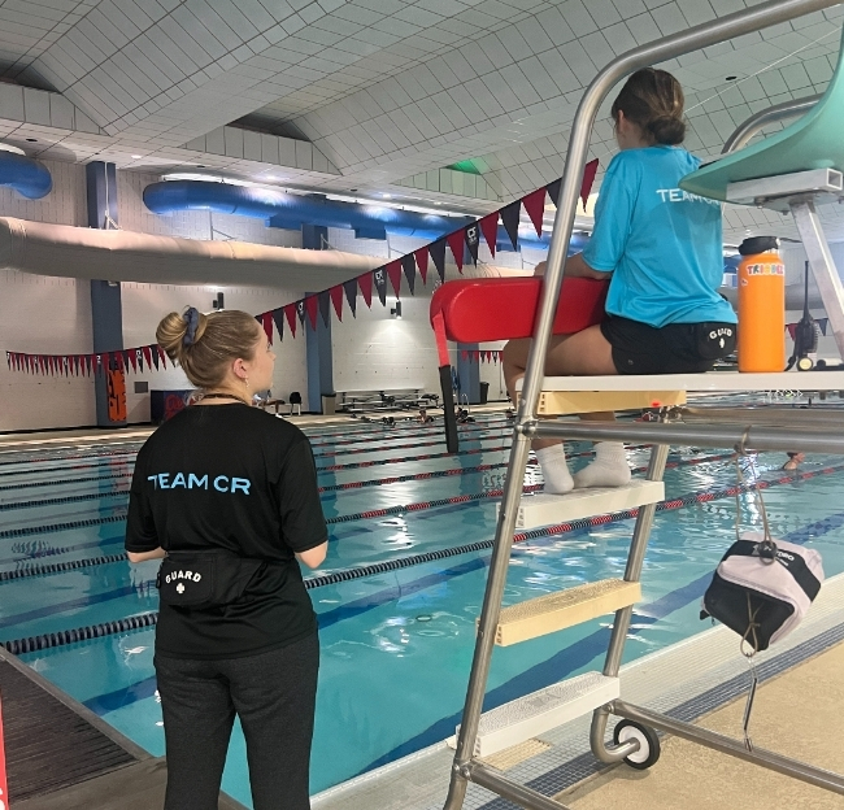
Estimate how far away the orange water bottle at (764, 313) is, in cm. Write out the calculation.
Endpoints: (762, 236), (762, 373)
Physical size ≈ 24.1 cm
Size in the image = 373 - 236 = 137 px
Focal length ≈ 810 px
Distance from the camera = focal length × physical size / size in the image = 810 × 24.1 / 137 = 142.5 cm
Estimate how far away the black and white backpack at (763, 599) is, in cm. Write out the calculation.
Endpoints: (816, 551), (753, 649)
Physical size ≈ 23.8 cm
Size in the image = √((816 - 753)² + (649 - 551)²) = 117 px
Distance from the camera = focal length × physical size / size in the image = 810 × 23.8 / 117 = 164.8 cm
